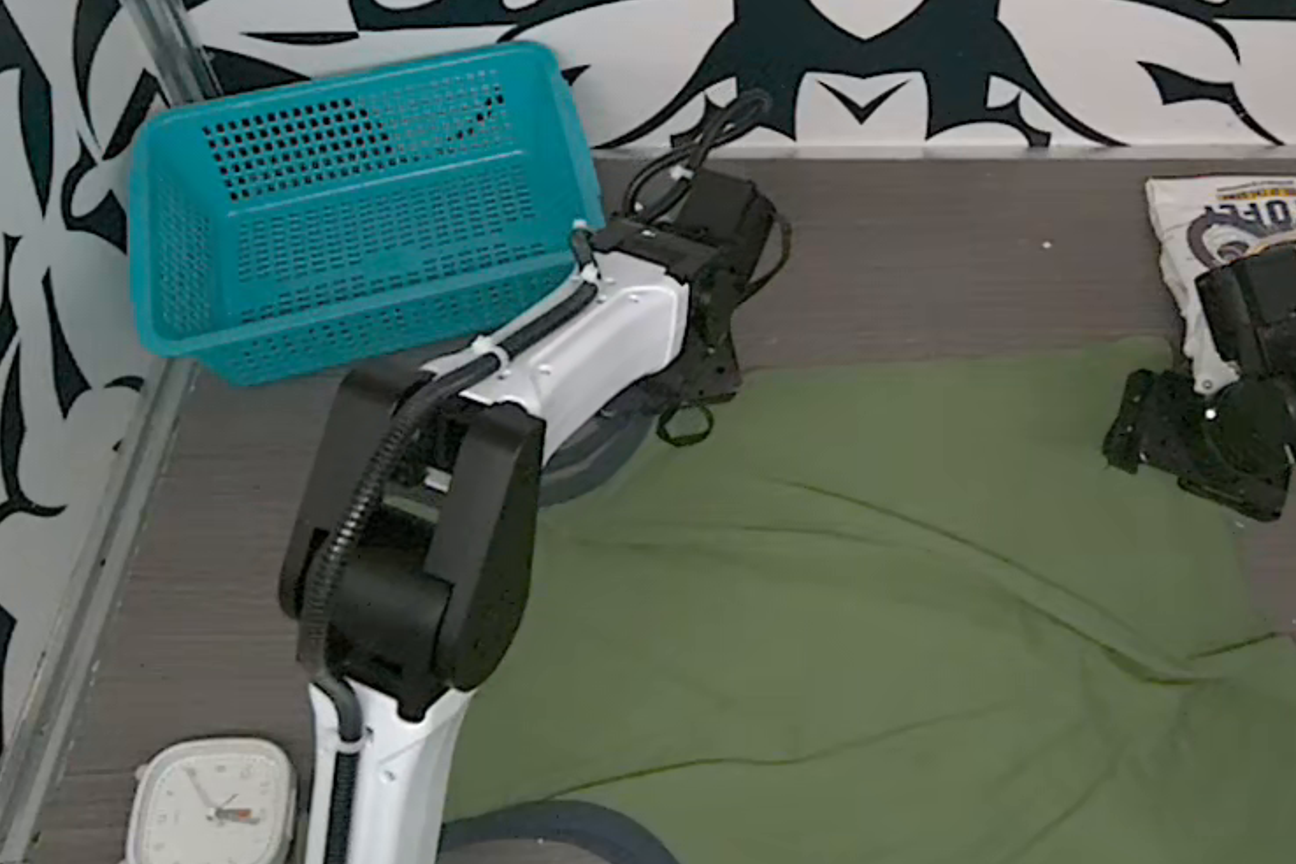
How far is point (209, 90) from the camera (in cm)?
119.5
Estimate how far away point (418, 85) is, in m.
1.174
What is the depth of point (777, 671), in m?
0.915
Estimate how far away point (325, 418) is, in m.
0.581
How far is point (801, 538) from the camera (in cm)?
97.9
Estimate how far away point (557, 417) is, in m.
0.643
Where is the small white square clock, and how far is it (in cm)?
(209, 820), 82.4 cm
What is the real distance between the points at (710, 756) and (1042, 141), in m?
0.675
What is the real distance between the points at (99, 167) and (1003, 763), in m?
0.834
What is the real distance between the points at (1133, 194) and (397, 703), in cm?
82.2
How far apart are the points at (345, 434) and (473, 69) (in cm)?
66.2
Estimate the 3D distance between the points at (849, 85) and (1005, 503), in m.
0.432
